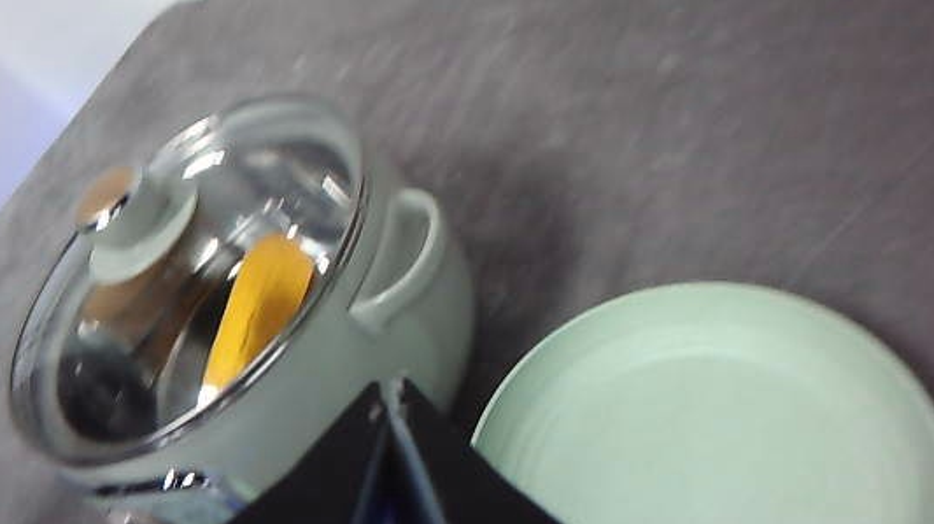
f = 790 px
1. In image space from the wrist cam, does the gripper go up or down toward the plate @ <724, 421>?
down
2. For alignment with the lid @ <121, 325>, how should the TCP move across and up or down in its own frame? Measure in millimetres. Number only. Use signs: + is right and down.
(-173, 159)
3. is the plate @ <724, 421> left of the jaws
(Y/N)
N
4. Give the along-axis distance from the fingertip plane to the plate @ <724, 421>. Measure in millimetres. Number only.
192
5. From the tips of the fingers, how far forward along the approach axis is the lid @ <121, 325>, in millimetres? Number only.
345
